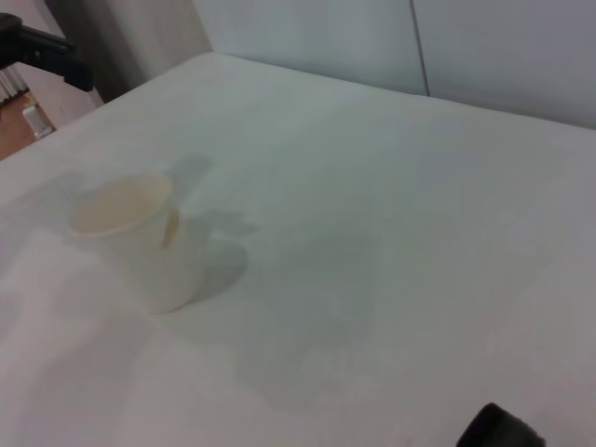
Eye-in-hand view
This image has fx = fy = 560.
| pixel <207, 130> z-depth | 62 cm |
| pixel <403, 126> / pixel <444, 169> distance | 8 cm |
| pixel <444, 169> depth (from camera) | 43 cm |
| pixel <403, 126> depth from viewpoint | 50 cm |
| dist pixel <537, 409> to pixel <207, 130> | 45 cm |
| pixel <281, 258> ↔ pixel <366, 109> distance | 20 cm |
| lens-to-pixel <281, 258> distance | 41 cm |
